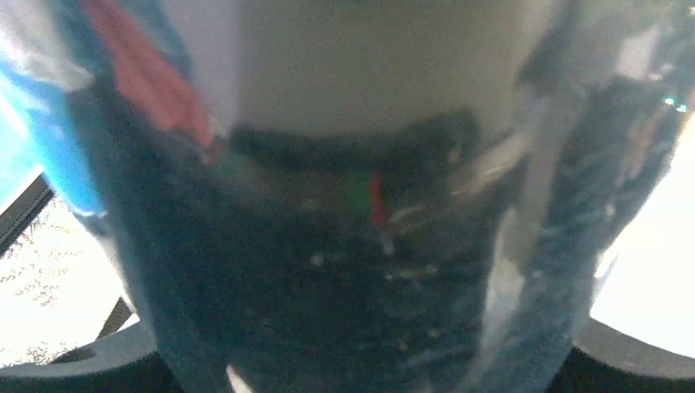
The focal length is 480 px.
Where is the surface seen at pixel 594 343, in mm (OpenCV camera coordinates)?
(42, 25, 77)

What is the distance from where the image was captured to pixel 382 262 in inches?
2.15

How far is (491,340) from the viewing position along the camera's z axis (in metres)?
0.06

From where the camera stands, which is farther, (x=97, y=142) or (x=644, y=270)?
(x=644, y=270)

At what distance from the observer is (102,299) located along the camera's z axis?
0.29m

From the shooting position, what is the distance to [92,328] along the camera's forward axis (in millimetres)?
286

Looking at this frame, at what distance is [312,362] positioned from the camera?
0.203ft

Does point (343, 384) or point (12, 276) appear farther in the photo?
point (12, 276)

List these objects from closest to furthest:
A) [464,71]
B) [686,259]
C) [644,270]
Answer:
[464,71] < [644,270] < [686,259]

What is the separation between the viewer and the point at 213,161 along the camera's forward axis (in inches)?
2.02

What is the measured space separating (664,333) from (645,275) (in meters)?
0.06

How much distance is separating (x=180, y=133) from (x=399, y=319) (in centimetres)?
3.3

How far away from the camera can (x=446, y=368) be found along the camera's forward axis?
63 millimetres

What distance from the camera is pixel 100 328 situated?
0.29 m

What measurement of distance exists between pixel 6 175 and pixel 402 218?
0.29m

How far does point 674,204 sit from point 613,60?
0.63 meters

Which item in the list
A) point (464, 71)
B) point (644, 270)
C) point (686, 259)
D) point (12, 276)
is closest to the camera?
point (464, 71)

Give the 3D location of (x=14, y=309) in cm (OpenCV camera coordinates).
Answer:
(-18.4, 6.3, 27.6)

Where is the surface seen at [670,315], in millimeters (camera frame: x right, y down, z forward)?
(344, 127, 480)

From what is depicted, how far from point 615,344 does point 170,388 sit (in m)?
0.07

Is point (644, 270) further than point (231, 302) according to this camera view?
Yes

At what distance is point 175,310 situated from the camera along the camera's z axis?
64 mm

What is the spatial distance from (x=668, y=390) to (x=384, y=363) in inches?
1.27
